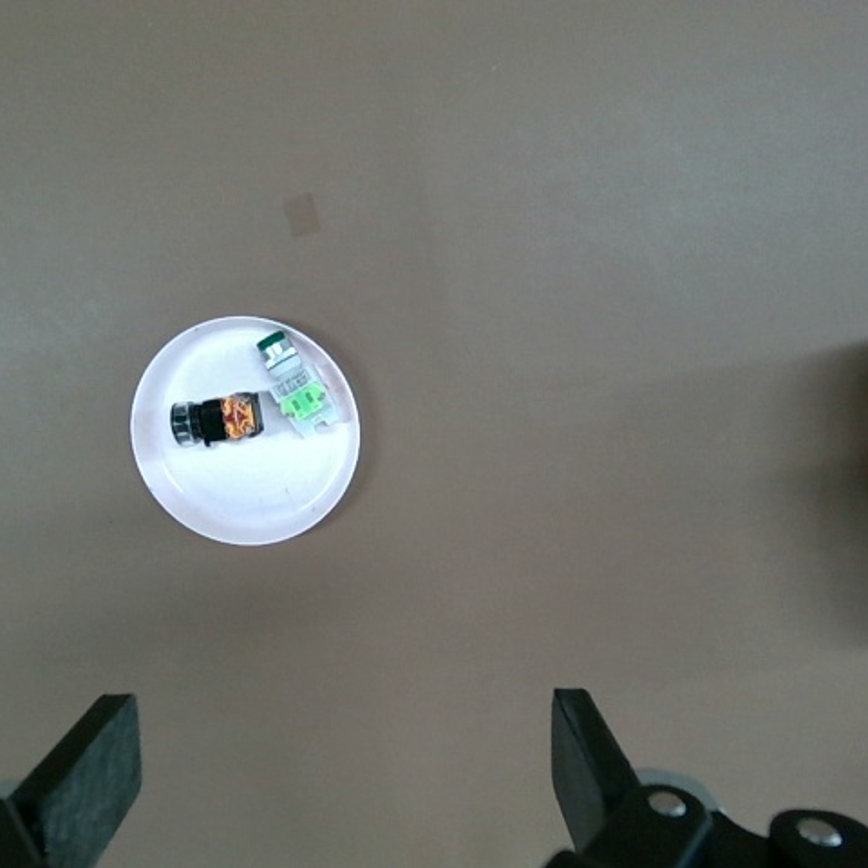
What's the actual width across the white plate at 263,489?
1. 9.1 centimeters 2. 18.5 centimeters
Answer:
2.
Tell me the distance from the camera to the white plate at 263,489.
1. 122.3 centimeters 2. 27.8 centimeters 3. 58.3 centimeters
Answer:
3.
